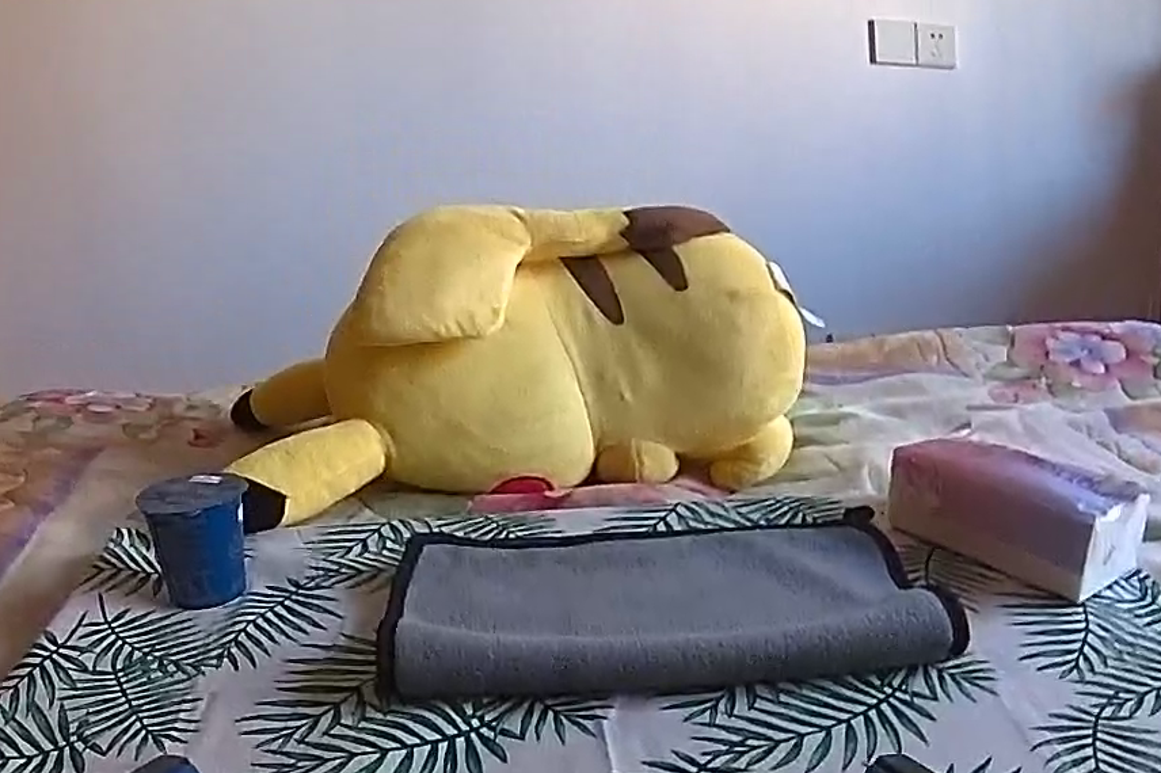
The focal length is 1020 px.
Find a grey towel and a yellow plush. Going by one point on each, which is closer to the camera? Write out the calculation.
Grey towel: pixel (714, 605), depth ≈ 53.0 cm
Yellow plush: pixel (563, 347), depth ≈ 76.4 cm
Comparison: 53.0 < 76.4
Closer to the camera: grey towel
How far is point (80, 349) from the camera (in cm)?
176.9
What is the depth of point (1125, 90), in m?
1.597
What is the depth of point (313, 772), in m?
0.413
